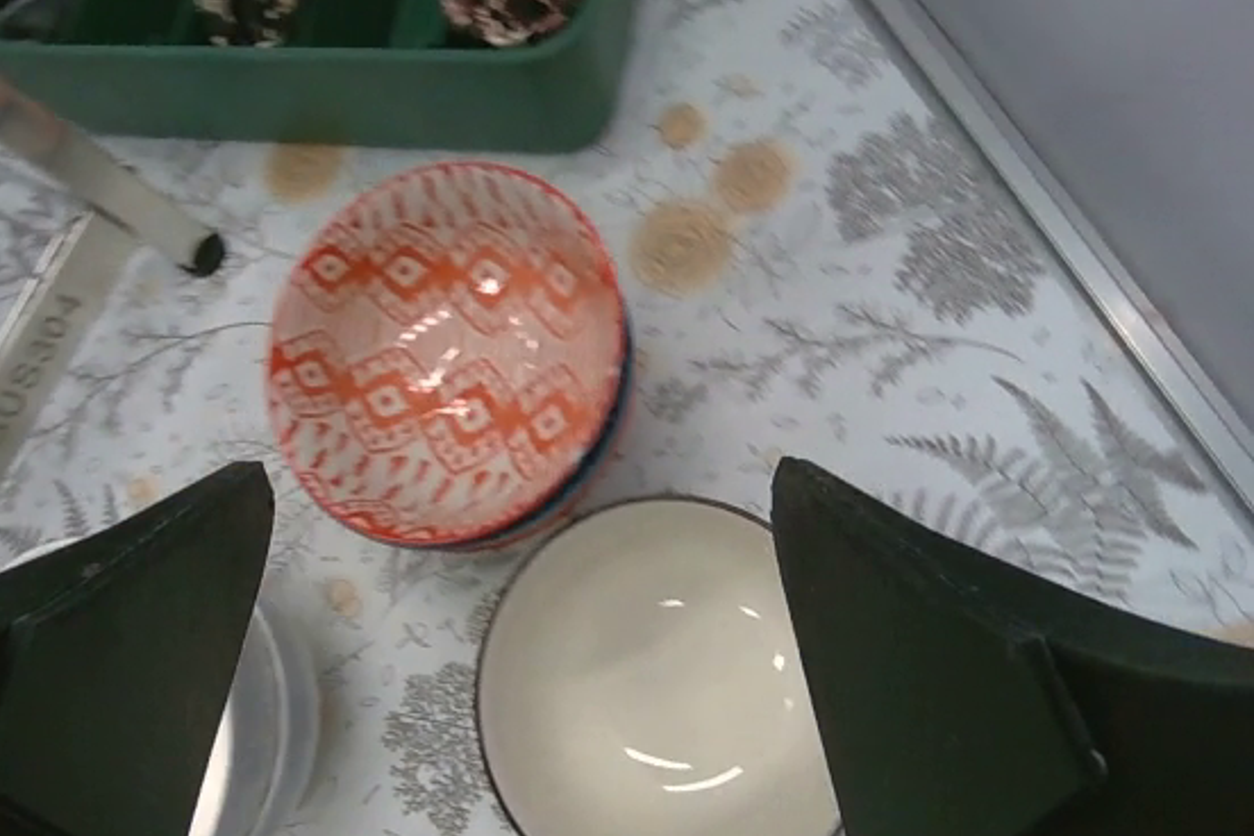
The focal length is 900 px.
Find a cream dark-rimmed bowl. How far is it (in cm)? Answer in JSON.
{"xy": [662, 687], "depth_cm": 29.7}
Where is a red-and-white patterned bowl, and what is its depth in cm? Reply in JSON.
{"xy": [446, 346], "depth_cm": 31.7}
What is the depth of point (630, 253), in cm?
36.2
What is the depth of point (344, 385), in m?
0.306
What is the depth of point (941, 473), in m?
0.309
